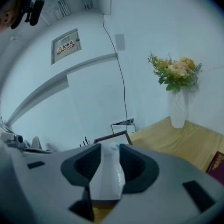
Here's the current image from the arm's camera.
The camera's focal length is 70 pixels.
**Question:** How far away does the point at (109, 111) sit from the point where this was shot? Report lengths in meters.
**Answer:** 0.772 m

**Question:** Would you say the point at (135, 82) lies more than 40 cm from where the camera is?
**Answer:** yes

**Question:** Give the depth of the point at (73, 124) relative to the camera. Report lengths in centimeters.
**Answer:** 84.8 cm

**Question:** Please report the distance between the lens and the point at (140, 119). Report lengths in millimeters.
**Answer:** 772 mm

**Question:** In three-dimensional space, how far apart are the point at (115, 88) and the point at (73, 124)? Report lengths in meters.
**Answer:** 0.747 m

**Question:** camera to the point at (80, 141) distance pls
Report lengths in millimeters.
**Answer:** 895 mm

